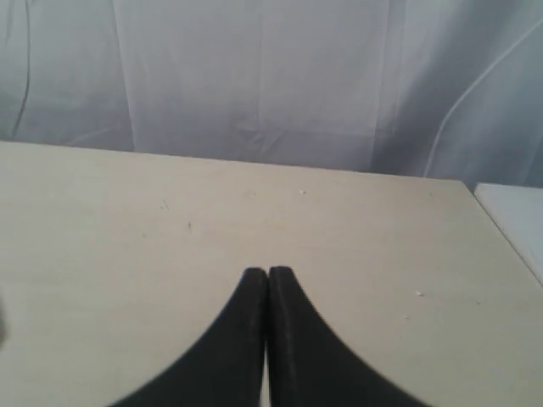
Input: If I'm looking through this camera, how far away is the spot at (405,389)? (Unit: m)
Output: Close to 0.392 m.
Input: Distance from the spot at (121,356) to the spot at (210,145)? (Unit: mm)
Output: Around 522 mm, point to point.
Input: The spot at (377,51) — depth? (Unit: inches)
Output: Looks like 28.7 in.
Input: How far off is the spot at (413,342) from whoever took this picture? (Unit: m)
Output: The depth is 0.438 m.
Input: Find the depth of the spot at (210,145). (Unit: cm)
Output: The camera is 85.7 cm from the spot at (210,145).
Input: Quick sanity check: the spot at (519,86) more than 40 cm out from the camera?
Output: yes
